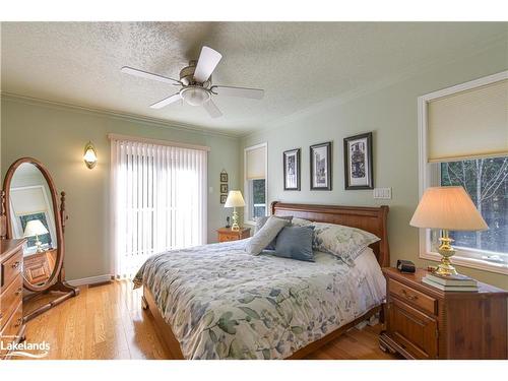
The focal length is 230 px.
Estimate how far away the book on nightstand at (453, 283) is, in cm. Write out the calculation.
Edges: (421, 280), (477, 286)
Actual span ≈ 35.1 cm
Span in pixels = √((477 - 421)² + (286 - 280)²) = 56 px
Depth = focal length · actual span / span in pixels = 230 · 35.1 / 56 = 144.2 cm
